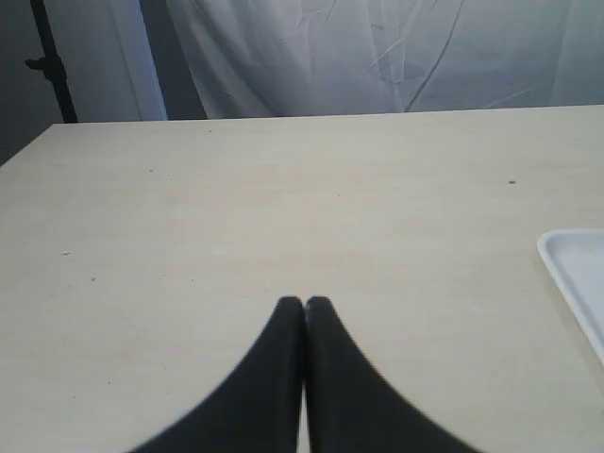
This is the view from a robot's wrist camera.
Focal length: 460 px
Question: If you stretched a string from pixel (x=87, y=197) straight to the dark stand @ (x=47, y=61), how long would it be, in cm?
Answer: ~36 cm

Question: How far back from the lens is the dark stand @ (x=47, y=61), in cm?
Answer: ~75 cm

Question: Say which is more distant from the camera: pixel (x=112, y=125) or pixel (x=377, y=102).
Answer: pixel (x=377, y=102)

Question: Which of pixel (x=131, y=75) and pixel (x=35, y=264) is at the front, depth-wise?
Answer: pixel (x=35, y=264)

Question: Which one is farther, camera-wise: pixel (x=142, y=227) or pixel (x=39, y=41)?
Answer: pixel (x=39, y=41)

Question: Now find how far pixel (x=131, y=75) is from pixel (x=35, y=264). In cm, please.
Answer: ~69 cm

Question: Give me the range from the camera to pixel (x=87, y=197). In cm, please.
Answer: ~52 cm

